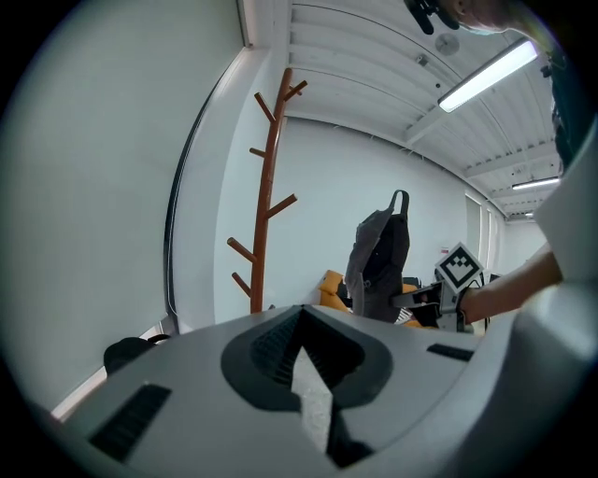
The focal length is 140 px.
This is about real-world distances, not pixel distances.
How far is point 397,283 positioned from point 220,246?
26.24 inches

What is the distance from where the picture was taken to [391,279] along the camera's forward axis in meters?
0.285

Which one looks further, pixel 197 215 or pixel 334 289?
pixel 334 289

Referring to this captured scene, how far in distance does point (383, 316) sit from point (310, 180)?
1565 millimetres

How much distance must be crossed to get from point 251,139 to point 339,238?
1.314 meters

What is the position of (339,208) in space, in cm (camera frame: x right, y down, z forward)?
(47.3, -36.3, 161.6)

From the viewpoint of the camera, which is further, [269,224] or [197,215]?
[269,224]

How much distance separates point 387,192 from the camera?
66.09 inches

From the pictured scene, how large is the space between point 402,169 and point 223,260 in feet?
8.076

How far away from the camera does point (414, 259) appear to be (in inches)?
68.50

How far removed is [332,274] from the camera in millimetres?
1520

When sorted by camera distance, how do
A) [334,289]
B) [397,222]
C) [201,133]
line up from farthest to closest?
[334,289] → [201,133] → [397,222]

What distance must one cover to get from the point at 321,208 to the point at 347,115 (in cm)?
132.9

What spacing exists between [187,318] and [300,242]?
124.0 cm

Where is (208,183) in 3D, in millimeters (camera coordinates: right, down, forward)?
(-396, -244, 530)

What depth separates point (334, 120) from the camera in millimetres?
1455

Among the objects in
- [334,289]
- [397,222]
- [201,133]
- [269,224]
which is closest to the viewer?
[397,222]

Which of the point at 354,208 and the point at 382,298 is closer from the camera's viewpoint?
the point at 382,298

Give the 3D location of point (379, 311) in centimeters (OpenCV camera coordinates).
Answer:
(18.9, 17.1, 28.6)

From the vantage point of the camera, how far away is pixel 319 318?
8.2cm

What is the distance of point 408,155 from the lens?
1720mm

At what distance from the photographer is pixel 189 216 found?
530mm

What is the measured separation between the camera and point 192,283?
53.9cm
